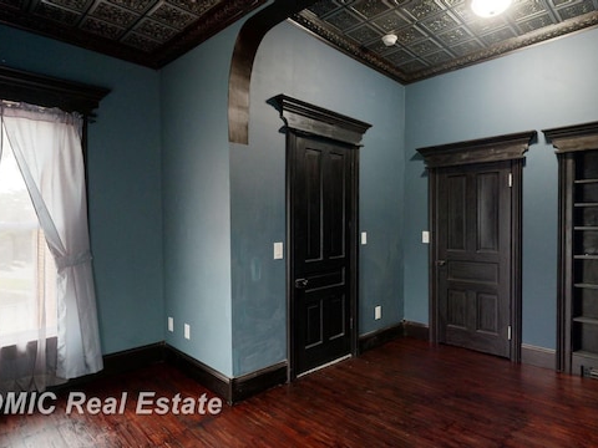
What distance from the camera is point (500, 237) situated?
3.79m

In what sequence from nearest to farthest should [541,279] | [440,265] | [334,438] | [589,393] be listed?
[334,438] < [589,393] < [541,279] < [440,265]

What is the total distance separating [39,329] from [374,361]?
2.93 meters

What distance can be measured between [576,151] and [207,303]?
11.7ft

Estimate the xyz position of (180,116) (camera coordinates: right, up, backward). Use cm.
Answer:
(-109, 99, -360)

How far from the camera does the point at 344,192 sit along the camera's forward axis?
151 inches

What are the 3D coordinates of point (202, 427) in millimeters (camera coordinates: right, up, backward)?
(-650, -1388, -2651)

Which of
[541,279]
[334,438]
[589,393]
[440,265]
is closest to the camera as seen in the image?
[334,438]

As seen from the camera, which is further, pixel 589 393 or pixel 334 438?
pixel 589 393

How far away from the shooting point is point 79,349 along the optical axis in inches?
130

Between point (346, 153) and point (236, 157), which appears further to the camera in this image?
point (346, 153)

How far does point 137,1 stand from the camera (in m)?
2.83

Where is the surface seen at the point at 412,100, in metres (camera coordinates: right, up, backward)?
(1.38, 1.50, -4.50)

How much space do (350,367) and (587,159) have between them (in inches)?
117

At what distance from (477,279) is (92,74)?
4.20 meters

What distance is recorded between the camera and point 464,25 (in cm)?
334

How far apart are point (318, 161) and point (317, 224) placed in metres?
0.60

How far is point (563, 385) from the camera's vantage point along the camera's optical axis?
3.11 metres

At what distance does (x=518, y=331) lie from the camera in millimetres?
3662

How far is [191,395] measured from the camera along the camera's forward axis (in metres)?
3.12

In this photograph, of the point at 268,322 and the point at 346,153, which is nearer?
the point at 268,322

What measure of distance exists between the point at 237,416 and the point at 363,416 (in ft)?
2.97

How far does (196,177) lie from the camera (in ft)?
11.1
